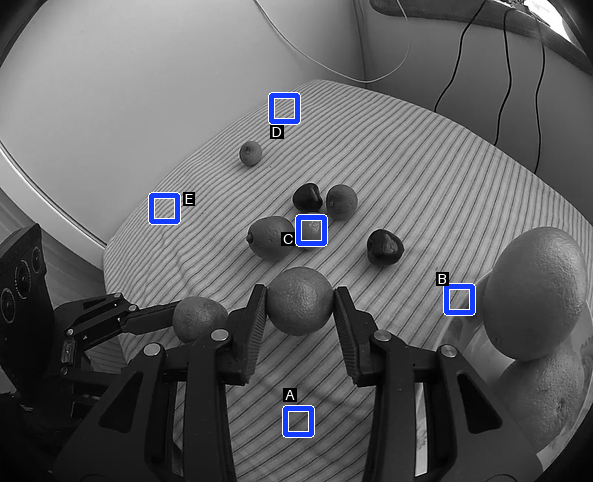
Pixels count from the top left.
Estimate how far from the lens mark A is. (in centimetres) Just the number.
10.7
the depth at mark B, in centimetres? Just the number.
12.2
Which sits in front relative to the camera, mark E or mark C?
mark C
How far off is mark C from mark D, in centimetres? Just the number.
22.6
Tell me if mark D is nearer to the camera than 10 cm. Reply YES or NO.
NO
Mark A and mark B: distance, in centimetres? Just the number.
13.2
